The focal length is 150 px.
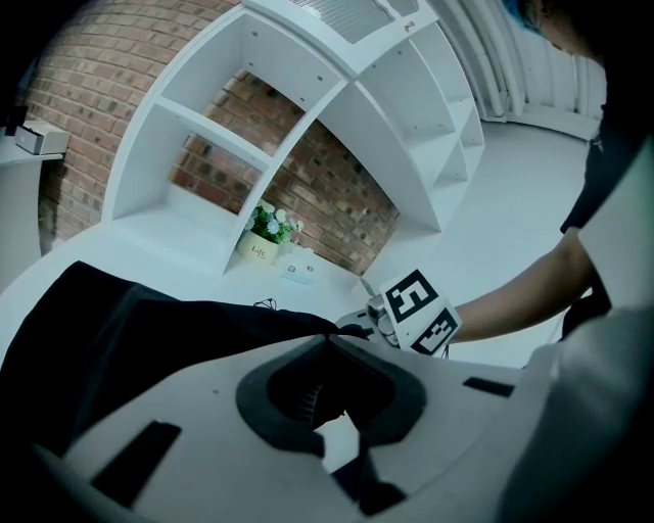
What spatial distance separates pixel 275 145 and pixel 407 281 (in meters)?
0.581

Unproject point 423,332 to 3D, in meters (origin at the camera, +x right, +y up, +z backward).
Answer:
(0.088, -0.067, -0.118)

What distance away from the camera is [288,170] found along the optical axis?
51.7cm

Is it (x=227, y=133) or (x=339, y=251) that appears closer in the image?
(x=227, y=133)

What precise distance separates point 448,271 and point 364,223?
458 millimetres

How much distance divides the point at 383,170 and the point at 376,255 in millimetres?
552

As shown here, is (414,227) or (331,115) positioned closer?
(331,115)

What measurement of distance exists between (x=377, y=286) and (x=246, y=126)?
887mm

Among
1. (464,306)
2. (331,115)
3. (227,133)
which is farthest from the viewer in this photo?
(331,115)

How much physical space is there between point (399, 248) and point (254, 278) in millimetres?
702

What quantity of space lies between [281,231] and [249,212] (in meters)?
0.163

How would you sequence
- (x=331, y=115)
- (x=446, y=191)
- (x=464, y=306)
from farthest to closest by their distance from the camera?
(x=446, y=191) > (x=331, y=115) > (x=464, y=306)

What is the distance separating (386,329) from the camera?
0.159 meters

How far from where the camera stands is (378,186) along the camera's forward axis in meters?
0.716

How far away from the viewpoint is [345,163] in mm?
595

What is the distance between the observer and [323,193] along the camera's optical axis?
618 millimetres

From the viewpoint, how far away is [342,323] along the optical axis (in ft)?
0.734

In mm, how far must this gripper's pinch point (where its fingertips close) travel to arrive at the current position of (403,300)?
86

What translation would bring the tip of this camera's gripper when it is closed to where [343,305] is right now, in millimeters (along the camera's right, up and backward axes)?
(58, -127, -457)

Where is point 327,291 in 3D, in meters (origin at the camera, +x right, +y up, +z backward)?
(0.004, -0.129, -0.586)

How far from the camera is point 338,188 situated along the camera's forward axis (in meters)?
0.635

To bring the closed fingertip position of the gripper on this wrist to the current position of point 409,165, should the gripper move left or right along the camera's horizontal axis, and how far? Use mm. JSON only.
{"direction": "right", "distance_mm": 236}

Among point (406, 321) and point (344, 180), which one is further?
point (344, 180)

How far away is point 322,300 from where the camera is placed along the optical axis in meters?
0.494

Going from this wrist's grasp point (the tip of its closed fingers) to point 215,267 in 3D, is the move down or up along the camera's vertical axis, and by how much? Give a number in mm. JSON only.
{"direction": "up", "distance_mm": 34}

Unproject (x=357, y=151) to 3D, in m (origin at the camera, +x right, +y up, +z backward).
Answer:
(0.112, 0.389, -0.492)

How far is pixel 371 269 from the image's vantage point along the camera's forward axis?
2.790 feet
